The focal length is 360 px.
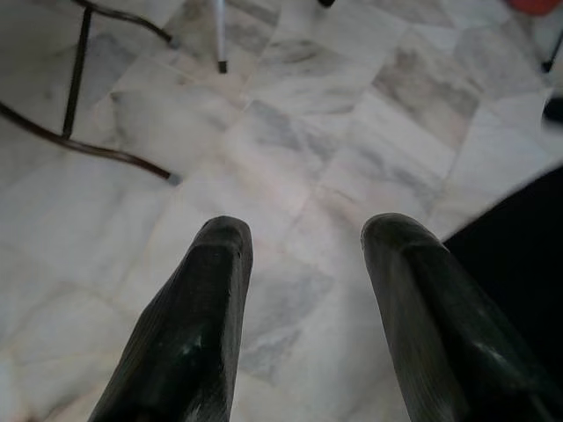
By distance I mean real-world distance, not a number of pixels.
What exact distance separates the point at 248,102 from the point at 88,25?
1.330 feet

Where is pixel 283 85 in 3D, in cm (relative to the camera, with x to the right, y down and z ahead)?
(-0.2, -34.6, 98.9)

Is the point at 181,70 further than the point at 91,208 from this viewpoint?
Yes

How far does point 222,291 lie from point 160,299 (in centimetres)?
1.3

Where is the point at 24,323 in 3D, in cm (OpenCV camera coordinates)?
(-48.0, 20.9, 66.0)

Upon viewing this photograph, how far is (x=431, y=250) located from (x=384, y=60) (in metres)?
1.157

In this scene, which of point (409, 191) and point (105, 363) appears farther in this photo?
point (409, 191)

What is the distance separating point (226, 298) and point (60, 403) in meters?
0.722

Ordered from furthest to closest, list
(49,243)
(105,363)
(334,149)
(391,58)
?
1. (391,58)
2. (334,149)
3. (49,243)
4. (105,363)

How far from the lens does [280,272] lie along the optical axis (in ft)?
2.482

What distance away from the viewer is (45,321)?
66.5 centimetres

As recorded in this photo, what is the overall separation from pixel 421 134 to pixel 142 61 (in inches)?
30.73

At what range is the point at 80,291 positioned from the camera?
2.300 feet

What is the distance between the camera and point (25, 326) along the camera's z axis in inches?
25.89

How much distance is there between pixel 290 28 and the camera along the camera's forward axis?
3.636ft

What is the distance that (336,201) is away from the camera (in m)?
0.848

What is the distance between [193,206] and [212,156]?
0.136 metres

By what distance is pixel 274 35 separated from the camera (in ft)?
3.550

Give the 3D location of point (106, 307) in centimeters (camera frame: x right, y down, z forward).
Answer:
(-34.1, 18.5, 68.6)

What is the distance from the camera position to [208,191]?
82.1 cm

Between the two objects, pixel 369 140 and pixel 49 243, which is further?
pixel 369 140

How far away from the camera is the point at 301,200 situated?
2.751 ft

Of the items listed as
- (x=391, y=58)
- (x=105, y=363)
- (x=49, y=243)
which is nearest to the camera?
(x=105, y=363)
